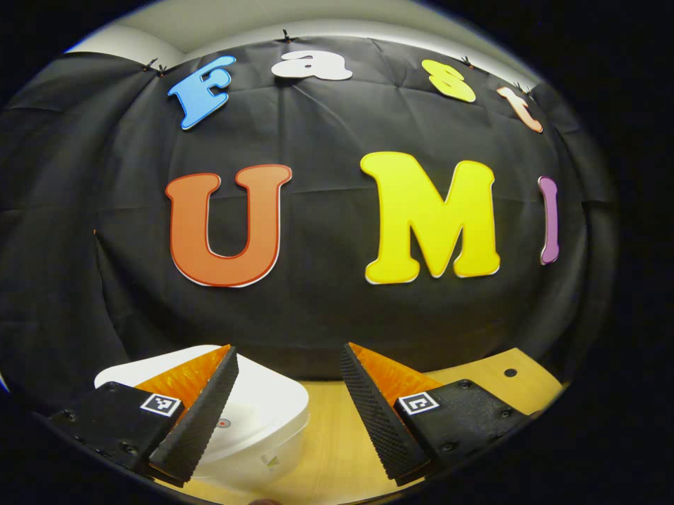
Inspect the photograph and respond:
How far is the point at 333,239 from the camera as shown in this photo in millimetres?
415

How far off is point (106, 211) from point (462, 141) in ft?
3.047

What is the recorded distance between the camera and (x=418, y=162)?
408 mm

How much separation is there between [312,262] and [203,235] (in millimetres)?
241

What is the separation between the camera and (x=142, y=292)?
38.7cm

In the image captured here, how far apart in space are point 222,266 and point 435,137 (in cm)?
57.0

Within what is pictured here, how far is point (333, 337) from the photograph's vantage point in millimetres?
435

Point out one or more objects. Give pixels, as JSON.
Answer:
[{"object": "white desktop bin", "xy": [267, 411]}]

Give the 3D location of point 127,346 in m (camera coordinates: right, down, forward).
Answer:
(-0.575, 0.313, 0.368)

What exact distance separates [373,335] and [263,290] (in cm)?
25.2

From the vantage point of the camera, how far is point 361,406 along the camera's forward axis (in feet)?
0.298

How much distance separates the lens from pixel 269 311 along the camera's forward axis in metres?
0.421

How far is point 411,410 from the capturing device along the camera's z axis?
0.198ft

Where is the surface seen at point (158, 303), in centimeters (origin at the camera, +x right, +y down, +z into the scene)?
(-41.9, 14.1, 39.7)

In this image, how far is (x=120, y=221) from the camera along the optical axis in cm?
35.8
